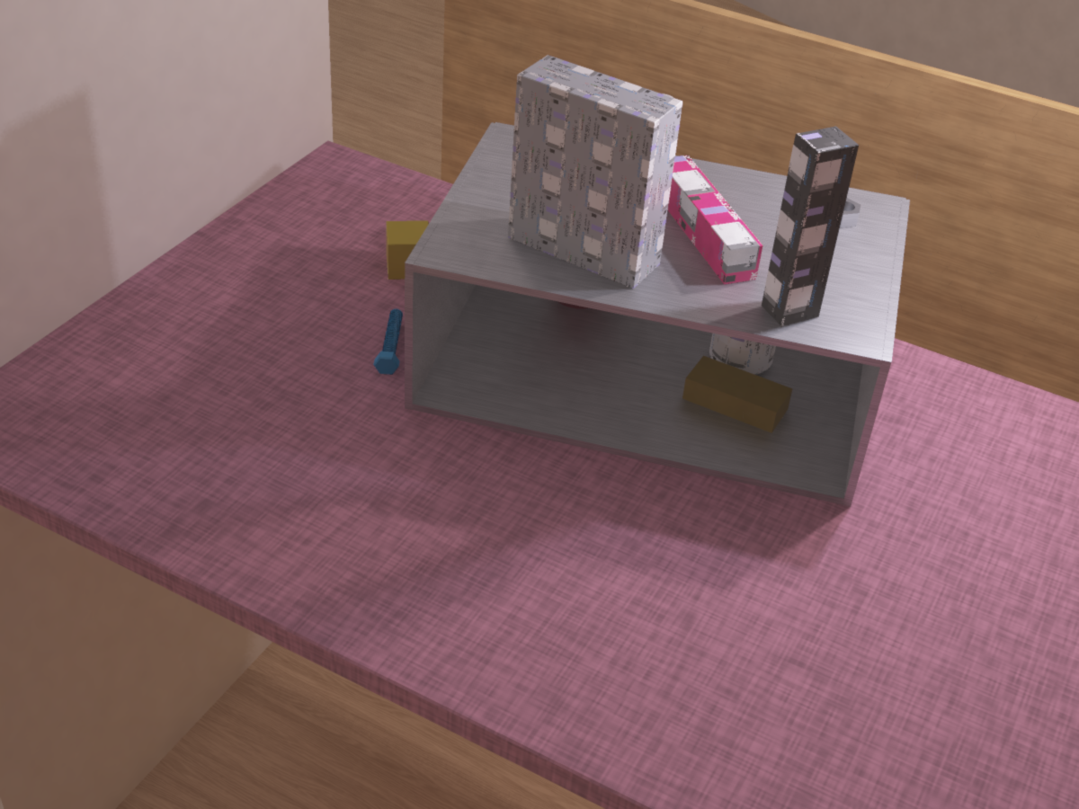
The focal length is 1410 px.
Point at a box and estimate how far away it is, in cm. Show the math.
Pixel: (592, 169)
Opposite edges: (575, 264), (602, 74)
Apparent size = sqrt((602 - 575)^2 + (264 - 74)^2) = 192 px
Physical size ≈ 19.5 cm
Depth = focal length * physical size / apparent size = 1410 * 19.5 / 192 = 143.2 cm
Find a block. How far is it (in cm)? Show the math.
Pixel: (737, 394)
Opposite edges: (689, 375), (785, 412)
Apparent size = sqrt((785 - 689)^2 + (412 - 375)^2) = 103 px
Physical size ≈ 11.4 cm
Depth = focal length * physical size / apparent size = 1410 * 11.4 / 103 = 156.1 cm
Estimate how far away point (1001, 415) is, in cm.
161.0
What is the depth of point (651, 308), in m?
1.397
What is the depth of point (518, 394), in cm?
157.1
